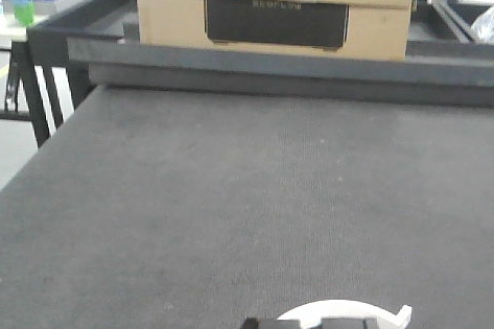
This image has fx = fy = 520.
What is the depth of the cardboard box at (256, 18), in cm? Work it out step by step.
Physical size ~ 46.1 cm
Opposite edges: (139, 18), (408, 18)
Apparent size = 408 - 139 = 269 px
Depth = focal length * physical size / apparent size = 520 * 46.1 / 269 = 89.1 cm
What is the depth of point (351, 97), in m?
0.94
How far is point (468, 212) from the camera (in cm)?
65.5
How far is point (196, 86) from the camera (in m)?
0.94
